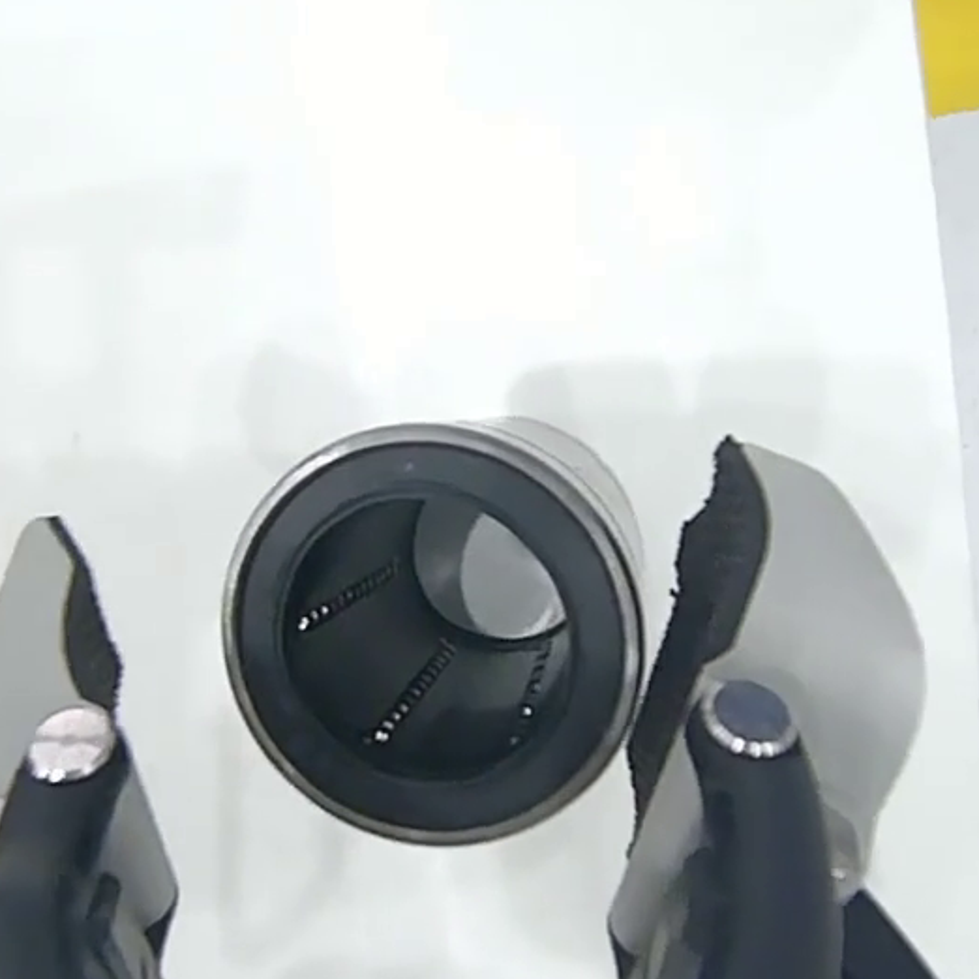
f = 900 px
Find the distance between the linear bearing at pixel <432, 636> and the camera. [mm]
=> 154 millimeters
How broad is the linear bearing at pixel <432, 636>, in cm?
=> 5 centimeters
